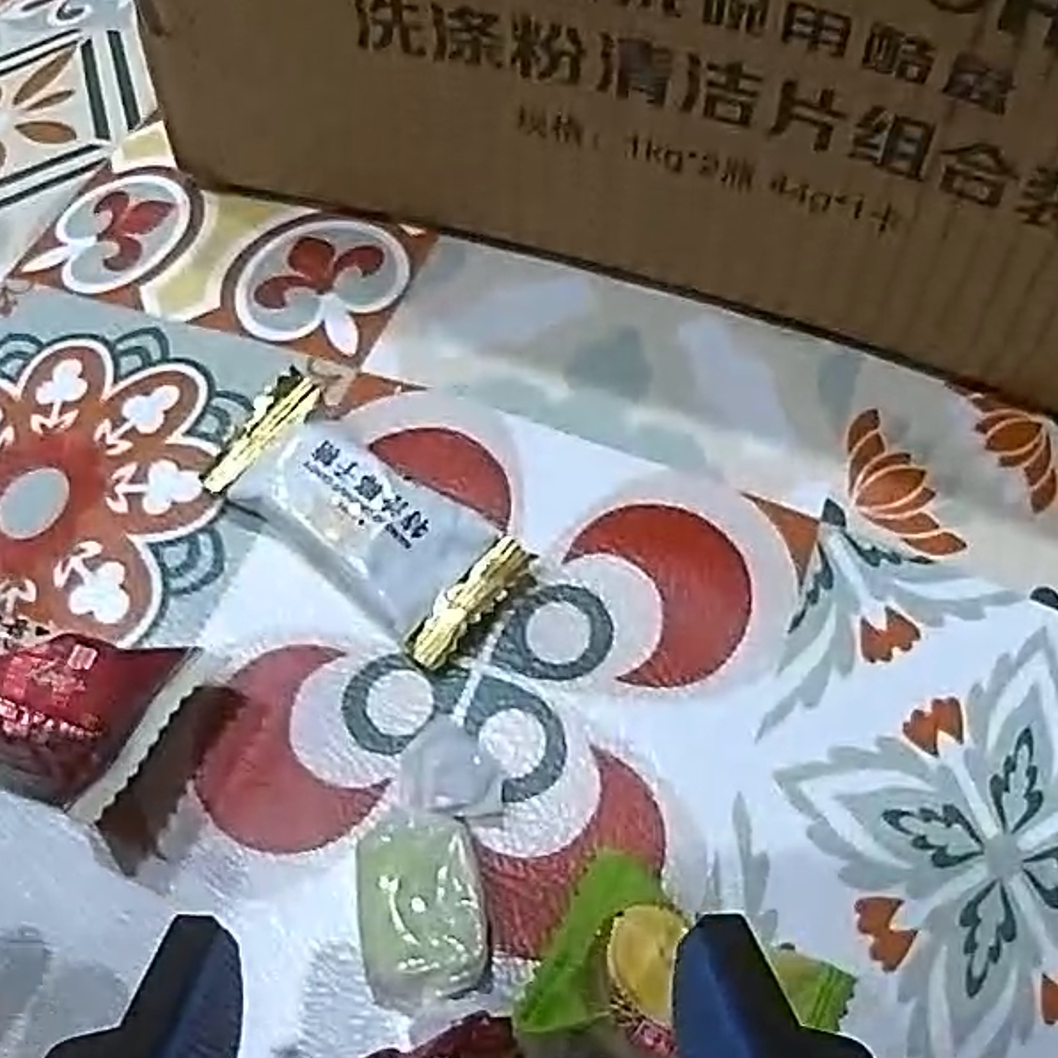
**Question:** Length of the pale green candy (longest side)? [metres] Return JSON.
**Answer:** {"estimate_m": 0.028}

